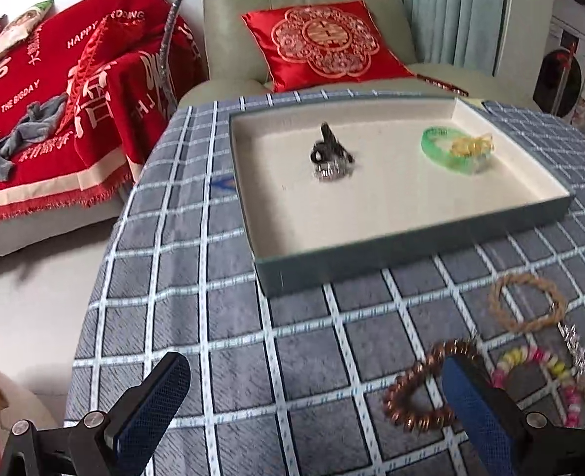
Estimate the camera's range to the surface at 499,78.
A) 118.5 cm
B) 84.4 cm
B
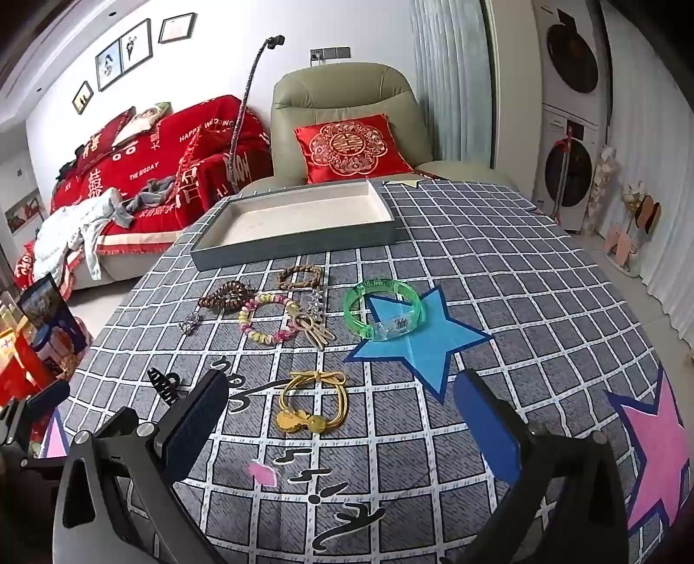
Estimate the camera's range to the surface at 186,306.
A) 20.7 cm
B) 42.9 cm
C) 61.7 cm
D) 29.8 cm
D
